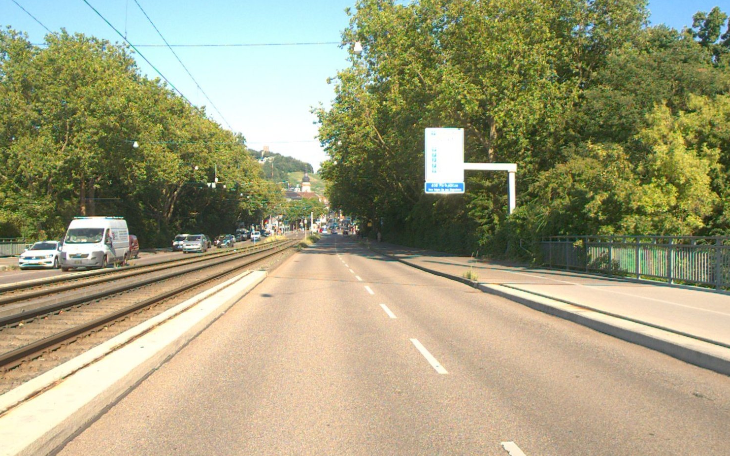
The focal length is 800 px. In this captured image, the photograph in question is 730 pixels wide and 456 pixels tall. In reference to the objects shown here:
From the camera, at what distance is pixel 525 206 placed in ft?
125

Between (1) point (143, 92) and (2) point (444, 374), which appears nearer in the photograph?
(2) point (444, 374)

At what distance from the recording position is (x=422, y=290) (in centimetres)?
2251

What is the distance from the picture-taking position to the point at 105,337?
11.3 m

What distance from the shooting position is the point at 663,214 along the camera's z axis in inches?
1041

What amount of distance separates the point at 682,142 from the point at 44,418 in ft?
77.8

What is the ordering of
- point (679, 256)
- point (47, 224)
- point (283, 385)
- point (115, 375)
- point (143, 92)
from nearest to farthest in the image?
1. point (115, 375)
2. point (283, 385)
3. point (679, 256)
4. point (47, 224)
5. point (143, 92)

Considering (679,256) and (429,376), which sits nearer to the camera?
(429,376)

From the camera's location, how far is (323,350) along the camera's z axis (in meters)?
10.7

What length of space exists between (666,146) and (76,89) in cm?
4125

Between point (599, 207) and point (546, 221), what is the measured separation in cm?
451

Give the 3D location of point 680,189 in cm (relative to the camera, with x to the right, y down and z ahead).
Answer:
(1062, -125, 2711)

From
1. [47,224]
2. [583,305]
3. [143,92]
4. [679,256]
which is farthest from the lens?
[143,92]

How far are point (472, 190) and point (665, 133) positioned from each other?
14198 mm

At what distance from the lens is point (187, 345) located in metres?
11.1

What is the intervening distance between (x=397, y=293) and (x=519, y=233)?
57.6ft

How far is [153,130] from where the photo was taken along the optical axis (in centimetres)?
6596

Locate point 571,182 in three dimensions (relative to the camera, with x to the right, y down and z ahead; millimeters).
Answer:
(7900, -1645, 30731)

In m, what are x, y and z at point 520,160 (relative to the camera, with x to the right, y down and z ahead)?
(8.13, -3.35, 41.86)

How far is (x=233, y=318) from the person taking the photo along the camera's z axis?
14.6 m

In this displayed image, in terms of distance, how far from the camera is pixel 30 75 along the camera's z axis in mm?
54422

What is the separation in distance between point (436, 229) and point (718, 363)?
180 feet

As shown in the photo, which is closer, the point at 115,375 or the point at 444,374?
the point at 115,375
